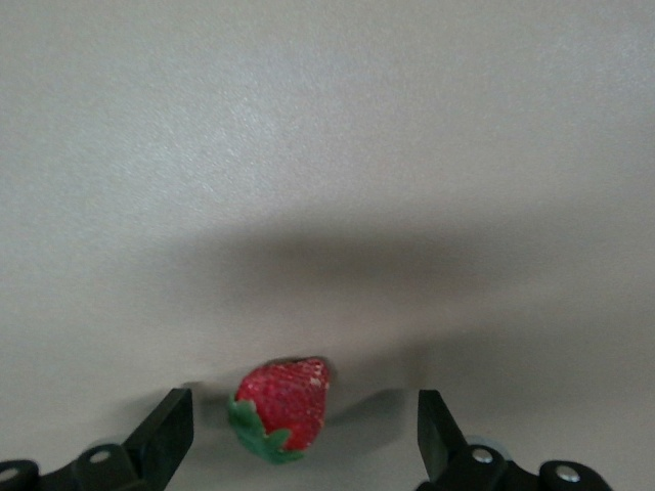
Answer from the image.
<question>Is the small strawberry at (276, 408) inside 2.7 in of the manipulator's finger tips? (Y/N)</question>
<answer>Y.</answer>
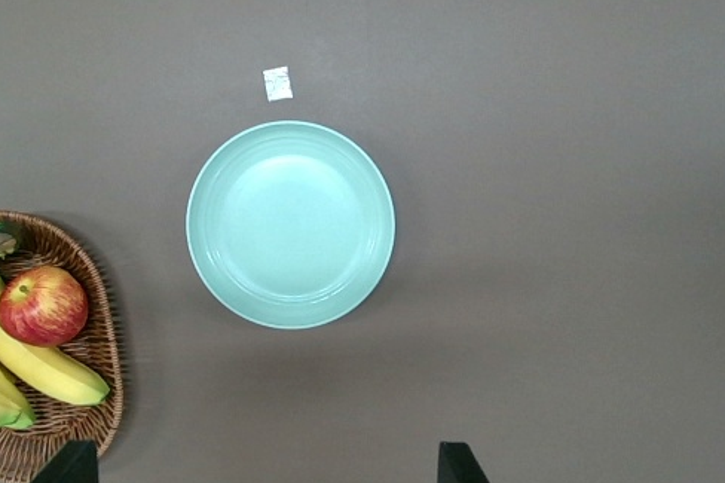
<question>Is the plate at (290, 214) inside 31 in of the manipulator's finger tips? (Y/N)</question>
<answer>Y.</answer>
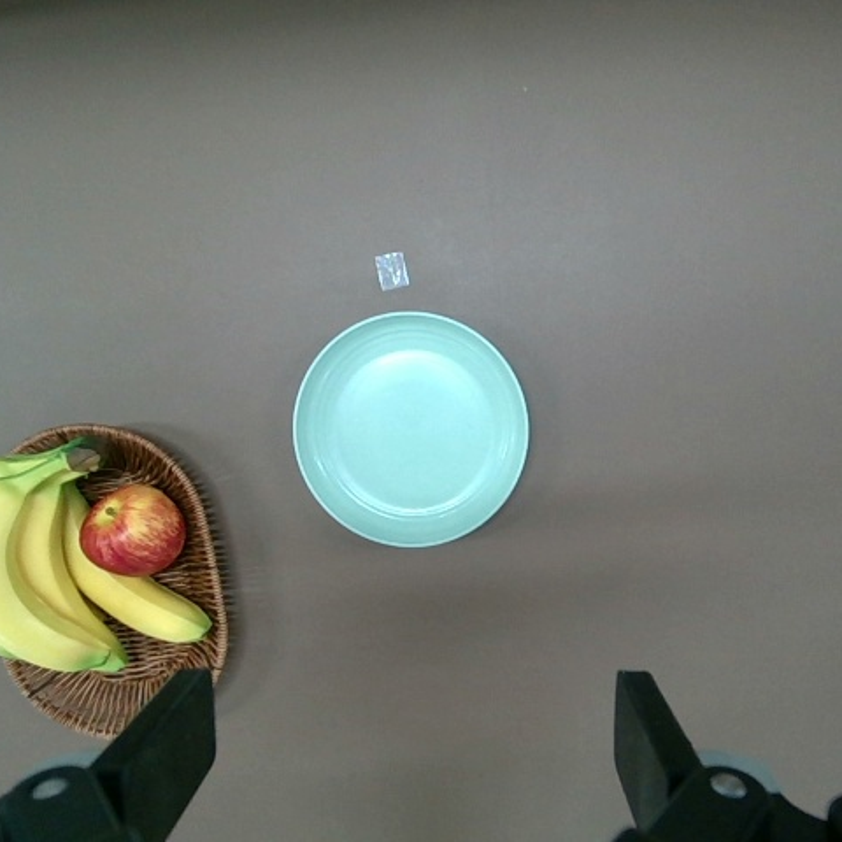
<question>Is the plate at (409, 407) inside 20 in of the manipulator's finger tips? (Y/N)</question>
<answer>Y.</answer>
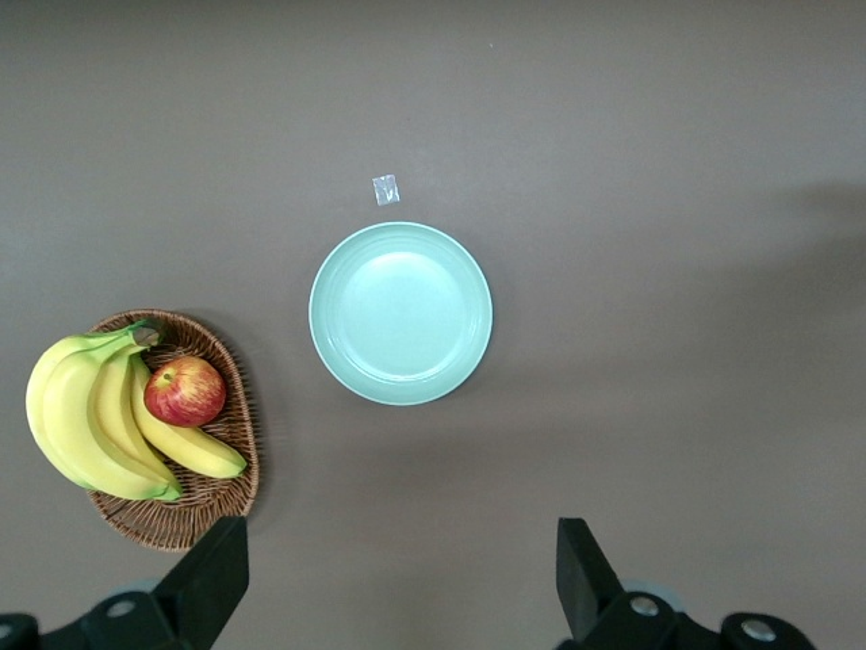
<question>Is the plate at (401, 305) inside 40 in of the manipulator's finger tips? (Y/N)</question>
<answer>Y.</answer>
